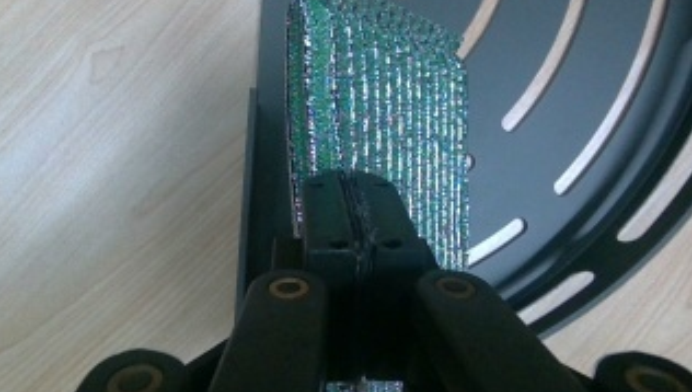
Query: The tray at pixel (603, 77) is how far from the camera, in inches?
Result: 9.4 in.
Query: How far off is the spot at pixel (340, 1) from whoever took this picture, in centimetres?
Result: 13.2 cm.
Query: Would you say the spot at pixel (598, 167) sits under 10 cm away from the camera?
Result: No.
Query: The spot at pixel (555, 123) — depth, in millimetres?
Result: 236 mm.
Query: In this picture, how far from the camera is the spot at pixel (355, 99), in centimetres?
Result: 13.2 cm.
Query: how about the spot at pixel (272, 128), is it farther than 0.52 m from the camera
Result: No.
